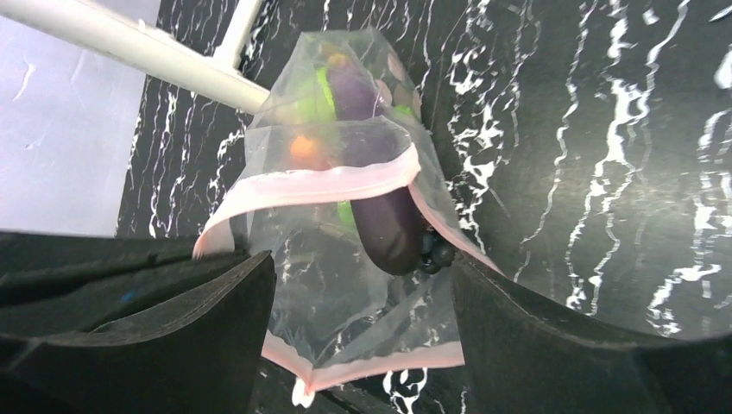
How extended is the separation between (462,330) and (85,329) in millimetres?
119

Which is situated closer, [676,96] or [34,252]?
[34,252]

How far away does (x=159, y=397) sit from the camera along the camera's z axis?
0.219ft

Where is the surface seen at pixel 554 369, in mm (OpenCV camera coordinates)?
(34, 29, 68)

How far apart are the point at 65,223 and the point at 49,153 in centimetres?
12.0

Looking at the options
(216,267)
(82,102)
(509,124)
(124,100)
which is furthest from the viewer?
(124,100)

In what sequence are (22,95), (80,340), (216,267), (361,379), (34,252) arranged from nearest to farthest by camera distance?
(80,340), (34,252), (216,267), (361,379), (22,95)

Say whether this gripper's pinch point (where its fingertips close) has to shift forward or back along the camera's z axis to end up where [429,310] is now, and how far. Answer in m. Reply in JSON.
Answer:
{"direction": "forward", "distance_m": 0.188}

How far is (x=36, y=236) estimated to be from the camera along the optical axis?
0.379ft

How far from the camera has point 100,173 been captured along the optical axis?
2.130 feet

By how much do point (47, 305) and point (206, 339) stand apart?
0.193ft

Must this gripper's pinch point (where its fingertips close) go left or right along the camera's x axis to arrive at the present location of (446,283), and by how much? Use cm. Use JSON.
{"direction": "right", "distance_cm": 7.3}

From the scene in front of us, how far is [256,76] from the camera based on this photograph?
0.50 meters

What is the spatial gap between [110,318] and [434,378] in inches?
11.61

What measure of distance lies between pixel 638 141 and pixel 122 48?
364 millimetres

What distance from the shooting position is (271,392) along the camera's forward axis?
17.57 inches

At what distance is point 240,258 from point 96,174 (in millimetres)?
656

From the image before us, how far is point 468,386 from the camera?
1.069 feet

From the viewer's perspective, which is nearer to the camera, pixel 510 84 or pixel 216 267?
pixel 216 267

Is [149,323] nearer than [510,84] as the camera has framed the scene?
Yes

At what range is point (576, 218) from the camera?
292 millimetres

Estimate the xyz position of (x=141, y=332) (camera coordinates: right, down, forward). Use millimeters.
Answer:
(-43, 23, 71)

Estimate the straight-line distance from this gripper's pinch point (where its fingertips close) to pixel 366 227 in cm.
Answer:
8.3

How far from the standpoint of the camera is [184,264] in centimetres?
13.4

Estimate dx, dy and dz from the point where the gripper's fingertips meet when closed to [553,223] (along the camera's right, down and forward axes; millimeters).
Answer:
(153, -9, 151)

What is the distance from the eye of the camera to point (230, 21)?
531 millimetres

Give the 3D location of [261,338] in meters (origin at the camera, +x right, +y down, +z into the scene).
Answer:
(-0.036, 0.045, 0.130)
